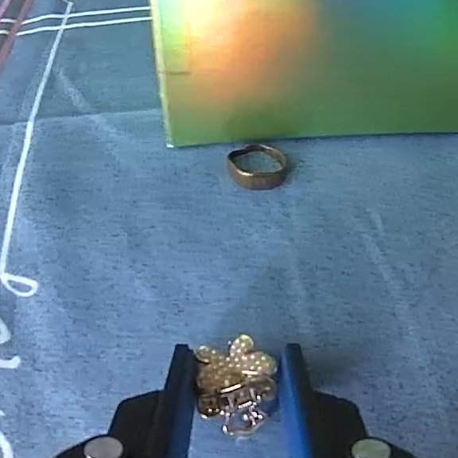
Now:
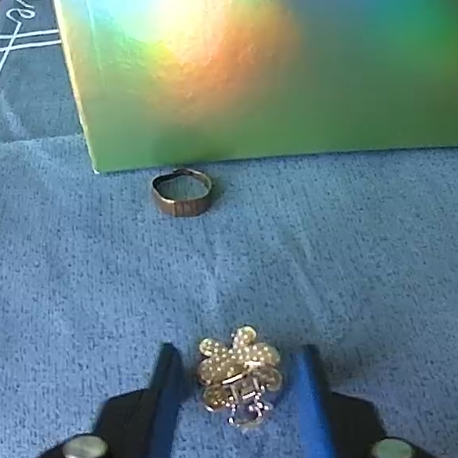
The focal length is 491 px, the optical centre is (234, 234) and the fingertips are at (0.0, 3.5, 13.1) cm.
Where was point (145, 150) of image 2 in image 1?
[218, 126]
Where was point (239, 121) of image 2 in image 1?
[307, 101]
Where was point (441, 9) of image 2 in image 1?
out of view
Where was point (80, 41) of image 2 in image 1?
[168, 16]
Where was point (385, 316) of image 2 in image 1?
[451, 285]
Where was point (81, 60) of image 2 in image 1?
[167, 35]
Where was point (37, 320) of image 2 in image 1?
[119, 287]
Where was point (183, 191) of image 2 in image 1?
[257, 165]
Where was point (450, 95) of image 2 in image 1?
out of view
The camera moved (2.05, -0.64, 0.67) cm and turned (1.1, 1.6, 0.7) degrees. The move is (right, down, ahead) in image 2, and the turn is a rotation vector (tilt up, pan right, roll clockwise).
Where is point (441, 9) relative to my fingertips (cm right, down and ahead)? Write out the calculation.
In image 1: out of view, so can't triangulate
Depth by eye ≈ 13.0 cm
Right of the camera ≈ 6.4 cm
Down from the camera ≈ -6.9 cm
Offset = (right, down, depth) - fingertips = (6.4, -6.9, 13.0) - (0.0, 3.5, 13.1) = (6.4, -10.4, -0.1) cm
Would the fingertips close on that exact spot? no
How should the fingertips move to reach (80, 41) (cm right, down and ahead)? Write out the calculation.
In image 1: (168, 16)
Lens distortion: too large to triangulate
Depth by eye ≈ 12.6 cm
Right of the camera ≈ -4.3 cm
Down from the camera ≈ -5.4 cm
Offset = (right, down, depth) - fingertips = (-4.3, -5.4, 12.6) - (0.0, 3.5, 13.1) = (-4.3, -8.9, -0.5) cm
Would the fingertips close on that exact spot? no
